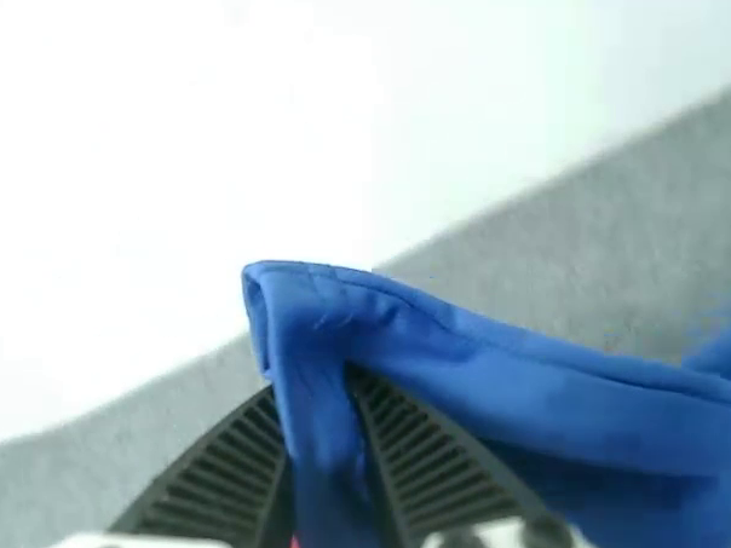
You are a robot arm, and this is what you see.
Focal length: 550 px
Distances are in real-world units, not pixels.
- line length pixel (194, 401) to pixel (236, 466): 51 cm
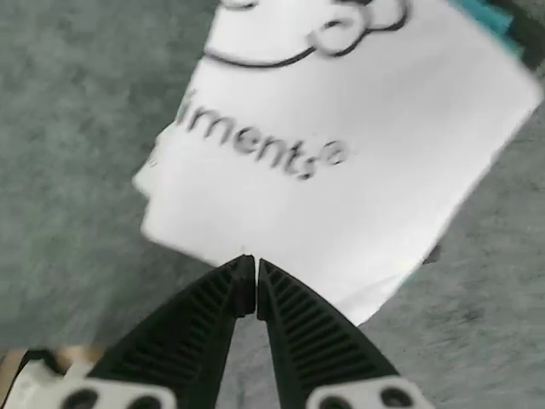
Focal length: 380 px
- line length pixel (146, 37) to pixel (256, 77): 8 cm
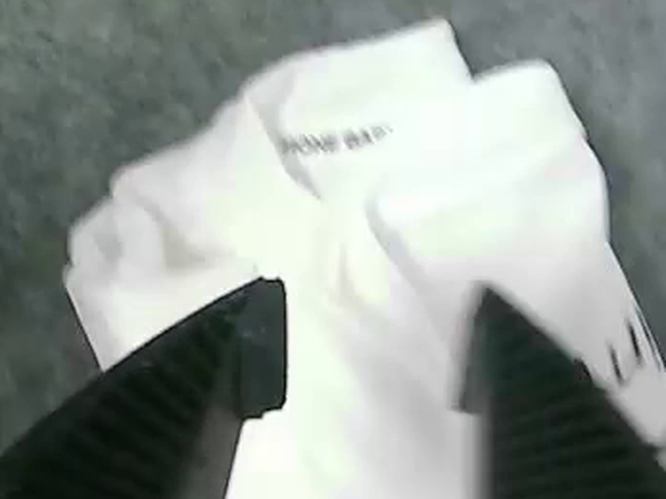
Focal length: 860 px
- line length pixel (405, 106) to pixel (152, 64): 6 cm
